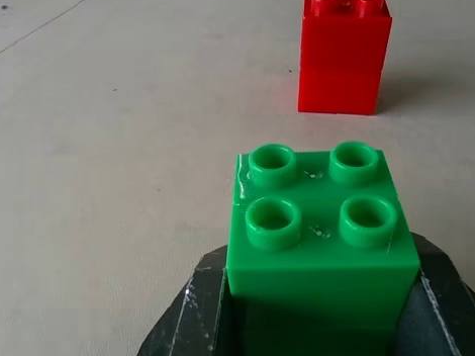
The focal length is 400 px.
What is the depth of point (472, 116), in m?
0.156
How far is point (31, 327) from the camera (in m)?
0.098
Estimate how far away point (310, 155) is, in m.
0.087
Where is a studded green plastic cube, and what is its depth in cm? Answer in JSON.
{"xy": [322, 257], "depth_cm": 6.8}
